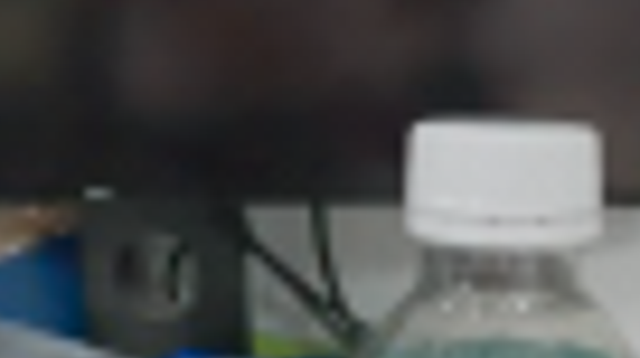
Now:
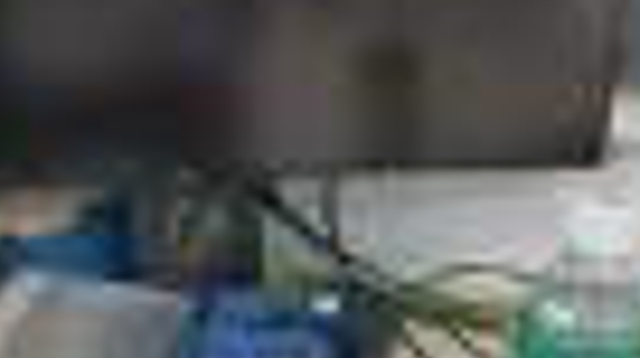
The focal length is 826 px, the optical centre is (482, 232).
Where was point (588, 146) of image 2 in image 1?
out of view
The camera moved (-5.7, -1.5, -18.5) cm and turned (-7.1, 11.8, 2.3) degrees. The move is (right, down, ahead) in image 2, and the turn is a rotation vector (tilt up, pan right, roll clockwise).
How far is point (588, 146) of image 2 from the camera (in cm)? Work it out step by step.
Same point in image 1: out of view, so can't triangulate
Depth by eye: about 55.0 cm
